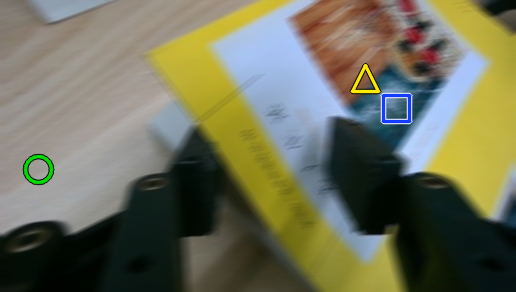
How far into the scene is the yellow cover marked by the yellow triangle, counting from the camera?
roughly 13.3 cm

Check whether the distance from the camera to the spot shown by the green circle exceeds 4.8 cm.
yes

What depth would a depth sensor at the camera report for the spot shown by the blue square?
roughly 13.4 cm

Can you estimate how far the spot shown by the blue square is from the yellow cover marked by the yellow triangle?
roughly 2.2 cm

